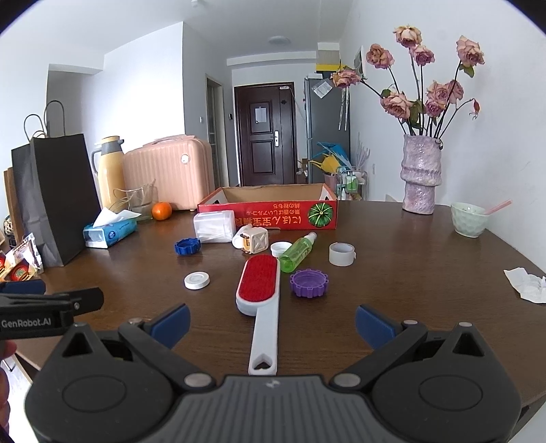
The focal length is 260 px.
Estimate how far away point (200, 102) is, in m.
2.998
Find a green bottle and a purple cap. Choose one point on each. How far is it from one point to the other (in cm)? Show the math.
Green bottle: at (298, 251), depth ~ 42.3 cm
Purple cap: at (310, 283), depth ~ 34.7 cm
Offset across the image ~ 4.4 cm
Depth offset = 42.3 - 34.7 = 7.6 cm
Total distance = sqrt(offset across the image**2 + depth offset**2) = sqrt(4.4**2 + 7.6**2) = 8.8 cm
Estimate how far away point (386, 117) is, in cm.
149.4
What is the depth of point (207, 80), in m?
3.182
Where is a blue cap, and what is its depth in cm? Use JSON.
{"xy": [186, 246], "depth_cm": 47.5}
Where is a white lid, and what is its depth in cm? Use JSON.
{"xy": [196, 280], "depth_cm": 38.2}
